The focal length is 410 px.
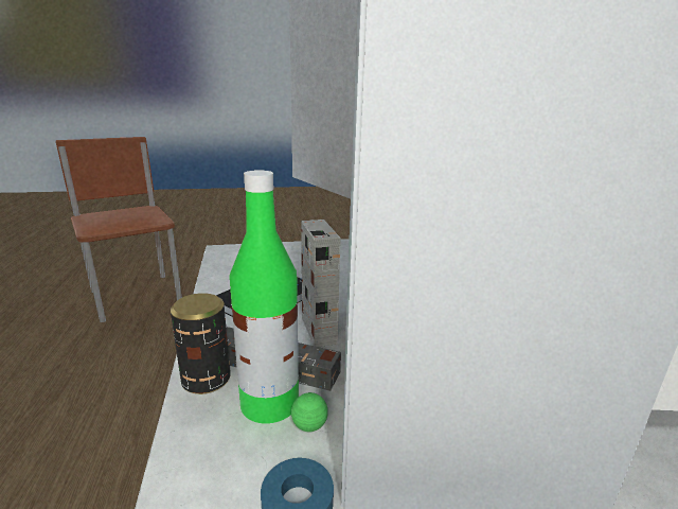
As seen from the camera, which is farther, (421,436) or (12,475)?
(12,475)

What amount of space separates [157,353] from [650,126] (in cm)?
196.0

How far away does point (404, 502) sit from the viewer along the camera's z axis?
1.302 ft

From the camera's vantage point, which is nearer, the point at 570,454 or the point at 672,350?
the point at 672,350

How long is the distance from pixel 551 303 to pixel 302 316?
1.575 ft

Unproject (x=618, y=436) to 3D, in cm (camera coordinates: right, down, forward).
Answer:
(24.3, 15.8, 35.8)

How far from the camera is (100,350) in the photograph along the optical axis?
6.109 ft

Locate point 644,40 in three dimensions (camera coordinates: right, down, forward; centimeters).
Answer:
(18.1, -12.7, 24.3)

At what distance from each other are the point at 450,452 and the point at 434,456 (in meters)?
0.015

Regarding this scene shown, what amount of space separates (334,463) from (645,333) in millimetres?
327

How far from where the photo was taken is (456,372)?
0.338m

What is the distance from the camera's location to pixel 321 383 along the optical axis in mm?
561

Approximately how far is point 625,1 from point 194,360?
0.533m

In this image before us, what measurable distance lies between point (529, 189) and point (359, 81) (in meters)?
0.135

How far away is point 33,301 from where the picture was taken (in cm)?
225.3

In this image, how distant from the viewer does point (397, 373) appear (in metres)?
0.340

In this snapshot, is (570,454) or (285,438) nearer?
(570,454)

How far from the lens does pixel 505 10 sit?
24.0 cm

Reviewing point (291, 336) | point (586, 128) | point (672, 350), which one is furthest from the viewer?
point (291, 336)

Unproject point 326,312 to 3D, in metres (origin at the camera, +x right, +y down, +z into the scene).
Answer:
(-0.019, 0.089, 0.636)

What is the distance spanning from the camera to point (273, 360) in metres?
0.473

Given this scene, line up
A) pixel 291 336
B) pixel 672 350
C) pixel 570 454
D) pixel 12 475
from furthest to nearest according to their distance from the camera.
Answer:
pixel 12 475
pixel 291 336
pixel 570 454
pixel 672 350

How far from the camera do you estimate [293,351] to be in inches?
19.39
